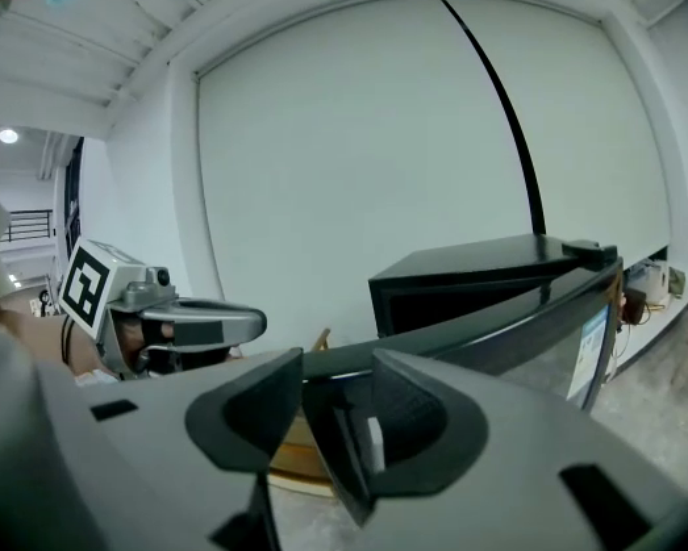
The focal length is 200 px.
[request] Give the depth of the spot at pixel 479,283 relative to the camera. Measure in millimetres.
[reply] 270 mm from the camera.
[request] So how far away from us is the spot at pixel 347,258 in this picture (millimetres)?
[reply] Roughly 935 mm from the viewpoint.
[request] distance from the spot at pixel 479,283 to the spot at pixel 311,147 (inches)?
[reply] My estimate is 36.7 in.
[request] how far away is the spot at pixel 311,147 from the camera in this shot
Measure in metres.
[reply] Looks like 0.845 m.
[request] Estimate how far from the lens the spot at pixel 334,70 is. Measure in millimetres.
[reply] Maybe 721 mm.
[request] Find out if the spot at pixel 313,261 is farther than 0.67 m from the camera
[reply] yep
